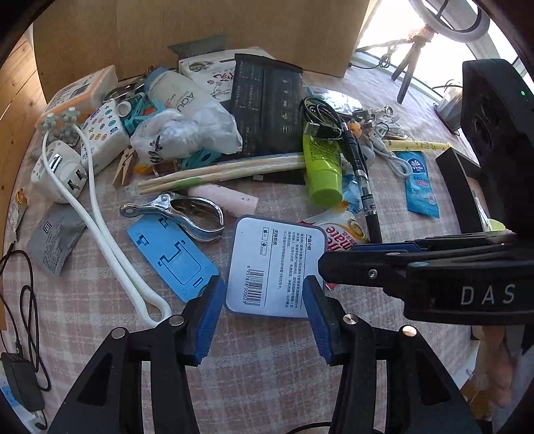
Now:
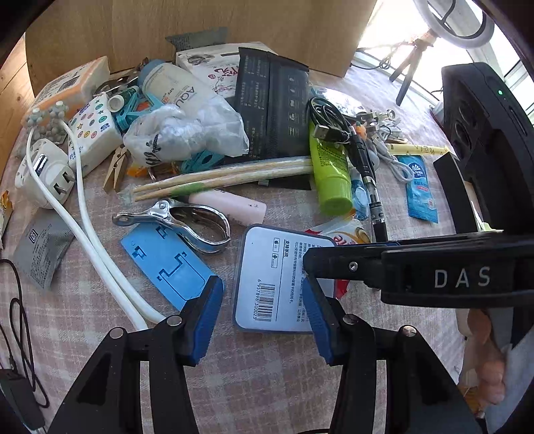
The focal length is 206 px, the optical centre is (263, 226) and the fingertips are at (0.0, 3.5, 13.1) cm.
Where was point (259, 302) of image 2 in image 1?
[248, 287]
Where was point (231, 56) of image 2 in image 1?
[229, 62]
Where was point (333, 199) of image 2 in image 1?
[322, 190]
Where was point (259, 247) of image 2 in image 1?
[249, 235]
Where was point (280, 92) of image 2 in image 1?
[273, 94]
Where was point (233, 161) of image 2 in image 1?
[228, 158]
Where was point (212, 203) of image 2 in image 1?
[209, 196]
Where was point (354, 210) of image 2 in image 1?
[347, 203]
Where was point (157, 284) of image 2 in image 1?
[157, 269]
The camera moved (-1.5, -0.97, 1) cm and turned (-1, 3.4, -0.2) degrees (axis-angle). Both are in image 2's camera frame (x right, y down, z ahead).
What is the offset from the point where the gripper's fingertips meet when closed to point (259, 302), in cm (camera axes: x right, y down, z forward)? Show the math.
Same point in image 1: (248, 287)
Lens distortion: small
Without the rotation = (248, 287) rotated by (1, -3.4, 0.2) degrees = (236, 283)
Disparity in x = 236 - 259 = -23 px
Pixels from centre = 236 - 263 = -27 px
Depth = (focal length * move right - pixels from centre * move ahead) / disparity = (206 * (-1.5) - (-27) * 1) / (-23) = (-309 - (-27)) / (-23) = -282 / (-23) = 12.3 cm
Right of the camera: about -0.3 cm
Down from the camera: about 4.7 cm
From the fingertips = (right, down, depth) - fingertips = (-0.3, 4.7, 12.3) - (0.0, 3.5, 13.1) = (-0.3, 1.2, -0.8) cm
Would closing now pinch that exact spot? maybe
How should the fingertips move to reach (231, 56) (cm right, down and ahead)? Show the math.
Same point in image 1: (229, 62)
Lens distortion: large, but it has little effect on this depth
Without the rotation = (229, 62) rotated by (1, -3.4, 0.2) degrees = (216, 54)
Disparity in x = 216 - 231 = -15 px
Pixels from centre = 216 - 263 = -47 px
Depth = (focal length * move right - pixels from centre * move ahead) / disparity = (206 * (-1.5) - (-47) * 1) / (-15) = (-309 - (-47)) / (-15) = -262 / (-15) = 17.5 cm
Right of the camera: about -3.8 cm
Down from the camera: about -19.6 cm
From the fingertips = (right, down, depth) - fingertips = (-3.8, -19.6, 17.5) - (0.0, 3.5, 13.1) = (-3.8, -23.1, 4.4) cm
Would closing now pinch that exact spot? no
